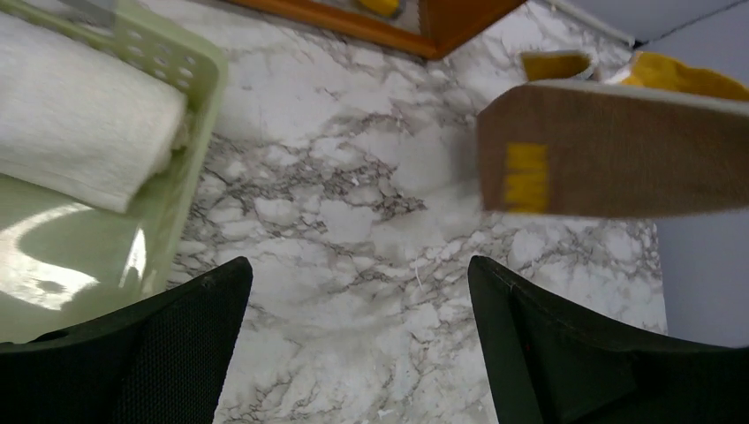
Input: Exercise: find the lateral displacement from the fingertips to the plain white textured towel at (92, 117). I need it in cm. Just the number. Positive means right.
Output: -15.2
